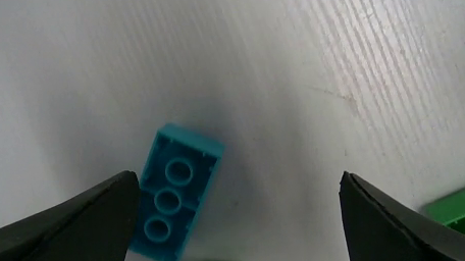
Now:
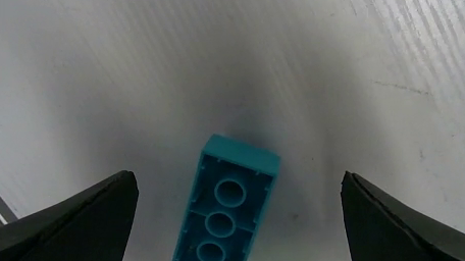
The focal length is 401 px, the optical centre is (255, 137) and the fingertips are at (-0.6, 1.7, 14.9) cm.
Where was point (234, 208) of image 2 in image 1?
[181, 186]
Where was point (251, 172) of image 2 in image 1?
[198, 154]
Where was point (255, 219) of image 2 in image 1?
[199, 197]
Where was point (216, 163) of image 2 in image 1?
[169, 144]
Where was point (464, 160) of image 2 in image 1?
[380, 159]
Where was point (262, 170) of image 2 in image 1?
[208, 152]
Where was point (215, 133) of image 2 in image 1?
[169, 120]
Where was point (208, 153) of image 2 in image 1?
[163, 134]
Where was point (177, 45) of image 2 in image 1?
[145, 44]
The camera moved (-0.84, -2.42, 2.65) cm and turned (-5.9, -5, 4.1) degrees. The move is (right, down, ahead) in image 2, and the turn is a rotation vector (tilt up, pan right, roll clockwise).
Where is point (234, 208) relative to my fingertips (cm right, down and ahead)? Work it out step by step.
Same point in image 1: (181, 186)
Lens distortion: small
With the camera's turn undone = (181, 186) rotated by (5.9, 5, -4.1) degrees = (219, 148)
Disparity in y = 148 - 208 = -60 px
Pixels from centre = 148 - 137 = 11 px
Depth = (focal length · move down - pixels from centre · move ahead) / disparity = (401 · (-2.42) - 11 · 2.65) / (-60) = (-970.42 - 29.15) / (-60) = -999.57 / (-60) = 16.7 cm
Right of the camera = (x - centre x) · depth / focal length = (234 - 255) · 16.7 / 401 = -0.9 cm
Down from the camera = (y - centre y) · depth / focal length = (208 - 137) · 16.7 / 401 = 3.0 cm
From the fingertips = (right, down, depth) - fingertips = (-0.9, 3.0, 16.7) - (-0.6, 1.7, 14.9) = (-0.3, 1.3, 1.8) cm
Would closing now pinch that exact spot? no
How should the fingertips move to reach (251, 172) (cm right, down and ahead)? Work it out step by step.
Same point in image 1: (198, 154)
Lens distortion: small
With the camera's turn undone = (198, 154) rotated by (5.9, 5, -4.1) degrees = (233, 115)
Disparity in y = 115 - 172 = -57 px
Pixels from centre = 115 - 137 = -22 px
Depth = (focal length · move down - pixels from centre · move ahead) / disparity = (401 · (-2.42) - (-22) · 2.65) / (-57) = (-970.42 - (-58.3)) / (-57) = -912.12 / (-57) = 16.0 cm
Right of the camera = (x - centre x) · depth / focal length = (251 - 255) · 16.0 / 401 = -0.2 cm
Down from the camera = (y - centre y) · depth / focal length = (172 - 137) · 16.0 / 401 = 1.4 cm
From the fingertips = (right, down, depth) - fingertips = (-0.2, 1.4, 16.0) - (-0.6, 1.7, 14.9) = (0.4, -0.3, 1.1) cm
Would closing now pinch that exact spot? maybe
